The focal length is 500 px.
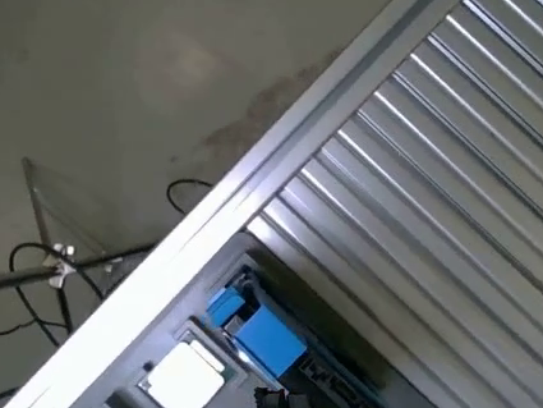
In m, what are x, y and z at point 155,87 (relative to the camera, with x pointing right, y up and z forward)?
(-0.287, 0.287, 1.234)

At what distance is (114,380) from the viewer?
1.157 ft

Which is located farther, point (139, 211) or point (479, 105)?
point (139, 211)

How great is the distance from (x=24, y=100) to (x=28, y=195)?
0.238 m

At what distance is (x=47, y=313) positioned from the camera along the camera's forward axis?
1.184 metres

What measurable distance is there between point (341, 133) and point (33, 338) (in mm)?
1082

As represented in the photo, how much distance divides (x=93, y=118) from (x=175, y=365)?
1.009 meters

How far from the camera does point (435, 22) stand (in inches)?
15.18

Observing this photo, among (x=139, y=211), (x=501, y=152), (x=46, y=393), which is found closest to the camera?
(x=46, y=393)

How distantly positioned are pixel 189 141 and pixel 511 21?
0.916 meters

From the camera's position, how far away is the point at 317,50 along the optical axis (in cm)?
125.3

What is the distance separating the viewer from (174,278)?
1.191ft

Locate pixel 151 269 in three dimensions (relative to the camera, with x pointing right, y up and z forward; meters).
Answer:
(-0.088, -0.048, 0.364)

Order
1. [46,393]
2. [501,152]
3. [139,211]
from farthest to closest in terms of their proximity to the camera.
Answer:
[139,211]
[501,152]
[46,393]

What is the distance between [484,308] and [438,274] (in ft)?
0.138

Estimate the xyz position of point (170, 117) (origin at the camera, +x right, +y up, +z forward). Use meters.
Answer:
(-0.248, 0.213, 1.227)

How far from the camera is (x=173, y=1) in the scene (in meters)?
1.259

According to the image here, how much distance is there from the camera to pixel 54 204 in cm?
119.6

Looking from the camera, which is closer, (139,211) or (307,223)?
(307,223)

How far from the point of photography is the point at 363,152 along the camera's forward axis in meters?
0.378

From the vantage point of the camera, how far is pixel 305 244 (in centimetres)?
37.1

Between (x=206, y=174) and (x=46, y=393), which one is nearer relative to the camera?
(x=46, y=393)

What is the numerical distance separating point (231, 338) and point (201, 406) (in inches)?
6.22
